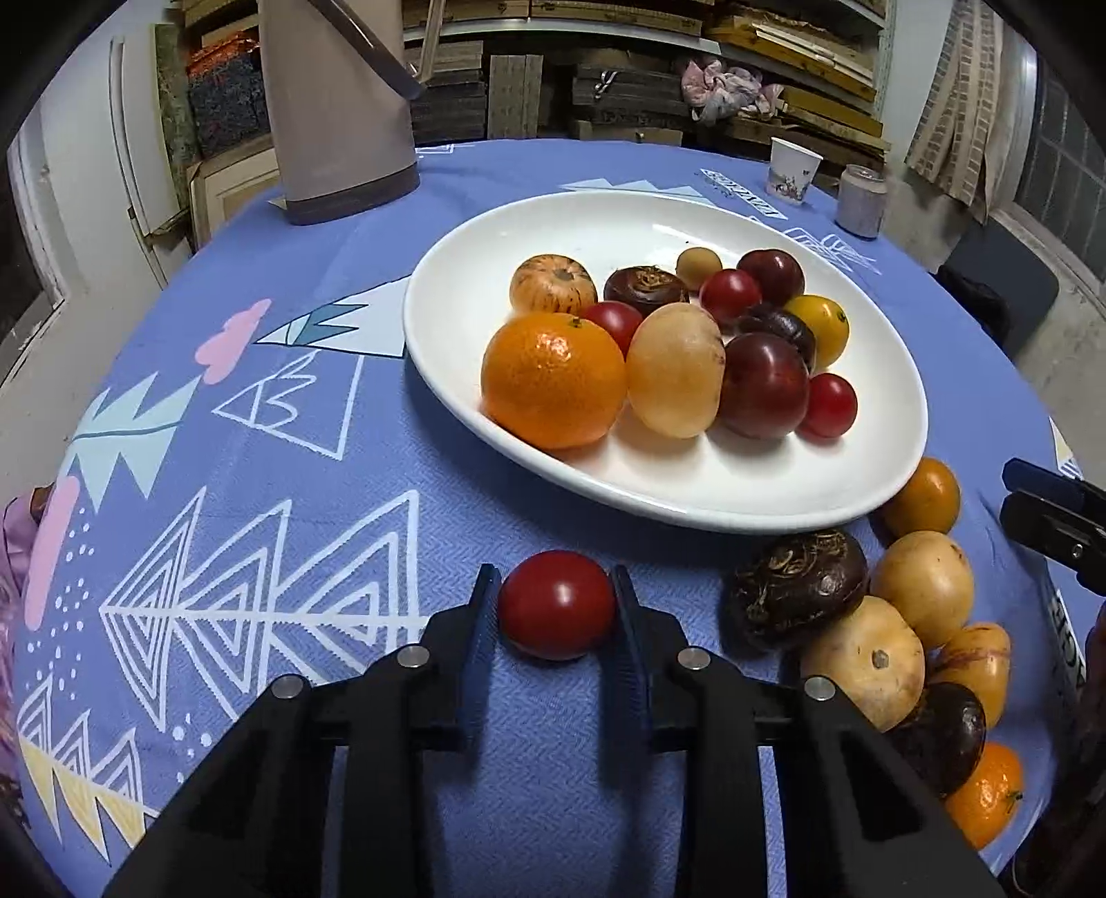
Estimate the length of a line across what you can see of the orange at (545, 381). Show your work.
Actual size ≈ 4.5 cm
Opposite edges: (481, 381), (625, 381)
Size in pixels = 625 - 481 = 144 px
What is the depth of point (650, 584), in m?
0.13
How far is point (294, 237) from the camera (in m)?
0.31
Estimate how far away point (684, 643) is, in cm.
8.4
